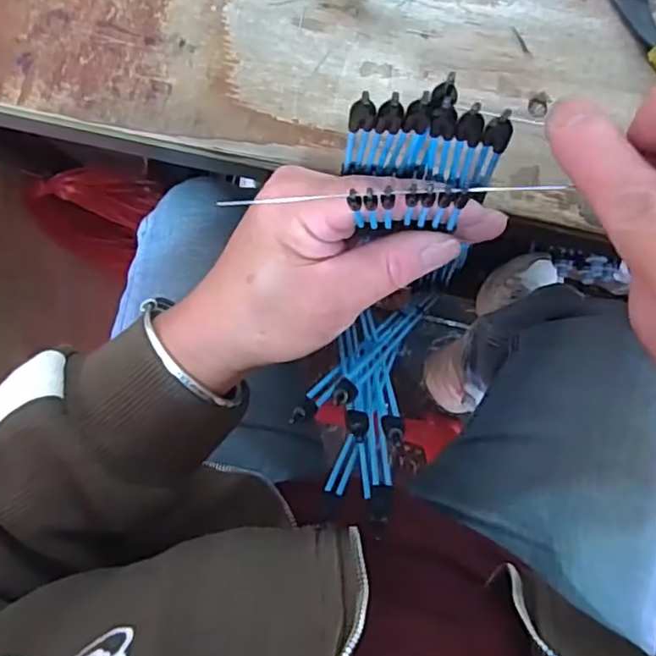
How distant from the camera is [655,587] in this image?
418 mm

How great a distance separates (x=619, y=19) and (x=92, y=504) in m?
0.336

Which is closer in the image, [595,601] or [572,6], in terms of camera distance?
[572,6]

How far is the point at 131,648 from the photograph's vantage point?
18.3 centimetres

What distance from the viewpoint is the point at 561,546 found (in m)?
0.410

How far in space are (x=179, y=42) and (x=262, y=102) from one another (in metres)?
0.055

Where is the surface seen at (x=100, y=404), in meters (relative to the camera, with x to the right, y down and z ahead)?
(-0.094, 0.029, 0.262)

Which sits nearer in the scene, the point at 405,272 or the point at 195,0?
the point at 405,272

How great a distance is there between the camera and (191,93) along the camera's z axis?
0.302m

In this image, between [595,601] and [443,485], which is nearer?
[595,601]

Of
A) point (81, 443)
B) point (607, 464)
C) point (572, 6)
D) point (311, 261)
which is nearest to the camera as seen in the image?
point (311, 261)

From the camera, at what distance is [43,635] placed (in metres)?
0.205

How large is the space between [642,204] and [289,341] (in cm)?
13.3

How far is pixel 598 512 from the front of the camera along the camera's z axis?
409 mm

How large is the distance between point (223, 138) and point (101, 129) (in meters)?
0.064

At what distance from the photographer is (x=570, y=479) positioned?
0.409 m

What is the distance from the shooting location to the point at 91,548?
27.0 cm

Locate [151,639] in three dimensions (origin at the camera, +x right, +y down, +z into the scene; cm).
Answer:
(-4.9, 8.4, 18.5)

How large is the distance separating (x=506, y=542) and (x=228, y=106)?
0.320 metres

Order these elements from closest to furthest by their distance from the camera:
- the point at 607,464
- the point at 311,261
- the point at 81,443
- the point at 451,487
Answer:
the point at 311,261, the point at 81,443, the point at 607,464, the point at 451,487

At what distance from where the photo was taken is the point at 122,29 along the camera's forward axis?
0.993 ft

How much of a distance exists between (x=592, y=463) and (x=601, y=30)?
261mm

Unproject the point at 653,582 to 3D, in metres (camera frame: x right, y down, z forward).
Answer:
(0.204, 0.156, 0.418)
